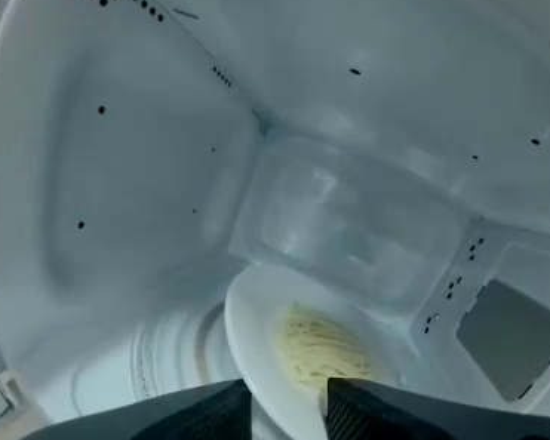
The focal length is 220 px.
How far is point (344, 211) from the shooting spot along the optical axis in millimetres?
282

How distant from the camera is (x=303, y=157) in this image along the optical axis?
0.952ft

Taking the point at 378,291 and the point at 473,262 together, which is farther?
the point at 378,291

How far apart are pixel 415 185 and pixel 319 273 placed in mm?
169

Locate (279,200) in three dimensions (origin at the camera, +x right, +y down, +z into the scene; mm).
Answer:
(6, -26, 304)

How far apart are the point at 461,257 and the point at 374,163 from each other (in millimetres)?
165

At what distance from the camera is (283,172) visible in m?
0.300

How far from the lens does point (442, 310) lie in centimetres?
22.1

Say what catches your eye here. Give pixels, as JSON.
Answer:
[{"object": "plate", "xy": [270, 366]}]

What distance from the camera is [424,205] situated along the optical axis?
255mm

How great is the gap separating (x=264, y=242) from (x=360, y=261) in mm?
133

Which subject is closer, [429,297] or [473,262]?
[473,262]

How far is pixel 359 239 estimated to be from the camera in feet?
0.918

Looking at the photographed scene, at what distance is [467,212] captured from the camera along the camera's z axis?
234 millimetres

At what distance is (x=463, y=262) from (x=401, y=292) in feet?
0.303

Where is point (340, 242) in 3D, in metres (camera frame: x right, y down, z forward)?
(0.085, 0.028, 0.286)

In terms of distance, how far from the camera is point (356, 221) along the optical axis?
11.01 inches
